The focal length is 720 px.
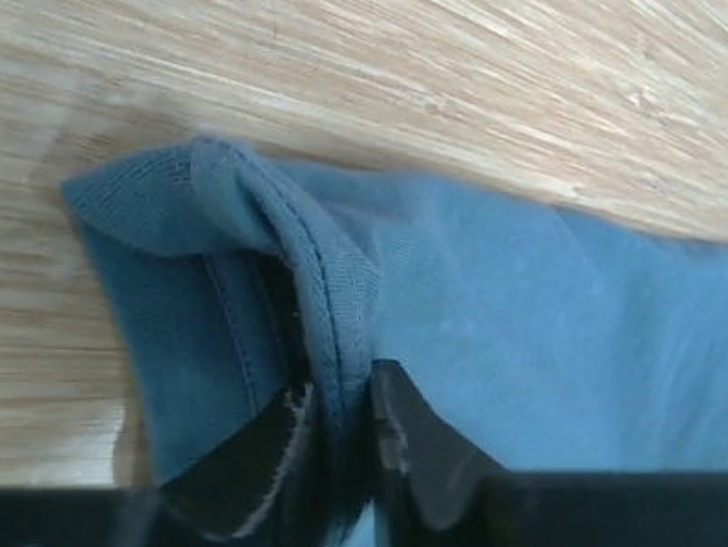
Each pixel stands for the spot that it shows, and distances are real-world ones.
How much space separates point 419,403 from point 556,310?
0.393 ft

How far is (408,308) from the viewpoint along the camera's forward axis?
178mm

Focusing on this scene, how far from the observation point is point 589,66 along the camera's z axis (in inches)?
8.49

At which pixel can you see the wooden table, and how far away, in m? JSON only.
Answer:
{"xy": [383, 6], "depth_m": 0.165}

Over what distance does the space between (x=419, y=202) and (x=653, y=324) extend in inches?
5.12

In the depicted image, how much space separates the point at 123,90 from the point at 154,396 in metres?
0.06

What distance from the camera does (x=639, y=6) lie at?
0.22 m

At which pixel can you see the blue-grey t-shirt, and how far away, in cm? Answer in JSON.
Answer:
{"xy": [584, 335], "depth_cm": 23.6}

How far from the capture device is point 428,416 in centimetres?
10.8

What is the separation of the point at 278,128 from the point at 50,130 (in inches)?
1.85

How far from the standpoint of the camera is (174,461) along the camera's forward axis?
0.15 m

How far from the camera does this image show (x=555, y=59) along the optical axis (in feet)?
0.67

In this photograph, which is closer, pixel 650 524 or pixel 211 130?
pixel 650 524

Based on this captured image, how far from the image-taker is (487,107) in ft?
0.63

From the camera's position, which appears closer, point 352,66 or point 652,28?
point 352,66

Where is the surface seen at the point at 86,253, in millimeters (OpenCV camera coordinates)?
(-52, -4, 134)

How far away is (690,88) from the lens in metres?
0.25

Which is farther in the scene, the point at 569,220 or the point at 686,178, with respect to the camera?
the point at 686,178

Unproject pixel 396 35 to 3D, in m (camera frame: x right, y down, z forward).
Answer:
(0.008, -0.056, 0.169)
